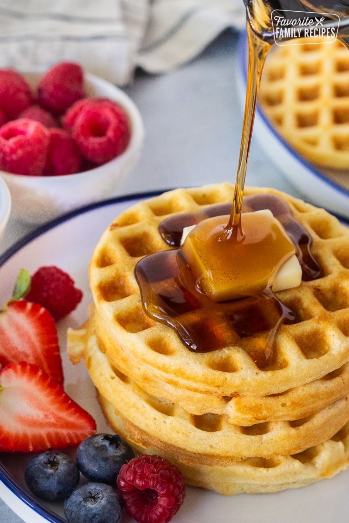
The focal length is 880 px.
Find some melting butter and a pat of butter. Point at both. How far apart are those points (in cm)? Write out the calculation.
Melting butter: at (241, 257), depth ≈ 26.4 cm
Pat of butter: at (227, 282), depth ≈ 26.0 cm
Difference in the image plane ≈ 0.9 cm
Depth difference = 26.4 - 26.0 = 0.4 cm
Total distance = √(difference in the image plane² + depth difference²) = √(0.9² + 0.4²) = 1.0 cm
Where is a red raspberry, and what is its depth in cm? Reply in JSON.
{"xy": [101, 131], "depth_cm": 36.7}
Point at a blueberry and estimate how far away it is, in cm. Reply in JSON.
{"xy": [103, 457], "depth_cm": 26.0}
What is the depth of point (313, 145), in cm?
39.1
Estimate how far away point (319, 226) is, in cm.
30.6
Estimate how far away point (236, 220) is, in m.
0.269
